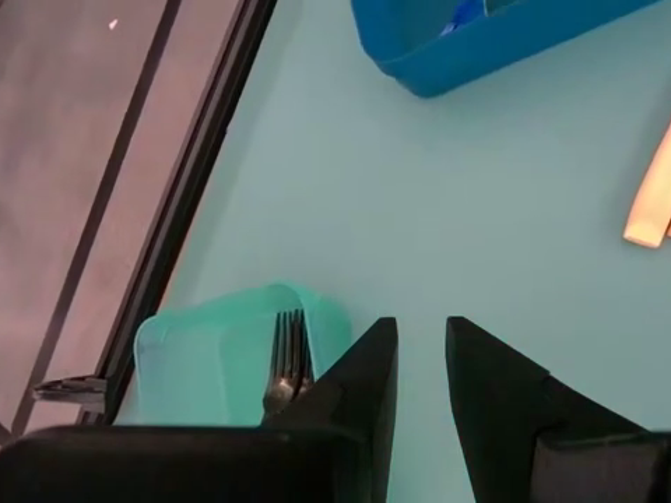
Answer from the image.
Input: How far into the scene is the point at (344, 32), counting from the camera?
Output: About 33.7 cm.
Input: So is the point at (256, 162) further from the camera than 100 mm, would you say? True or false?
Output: True
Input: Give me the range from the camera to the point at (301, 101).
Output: Looks like 34.5 cm.
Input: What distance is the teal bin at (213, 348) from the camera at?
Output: I'd say 34.2 cm.
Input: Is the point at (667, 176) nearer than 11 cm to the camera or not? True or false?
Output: False
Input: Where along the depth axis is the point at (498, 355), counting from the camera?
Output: The camera is 8.0 cm from the point at (498, 355).
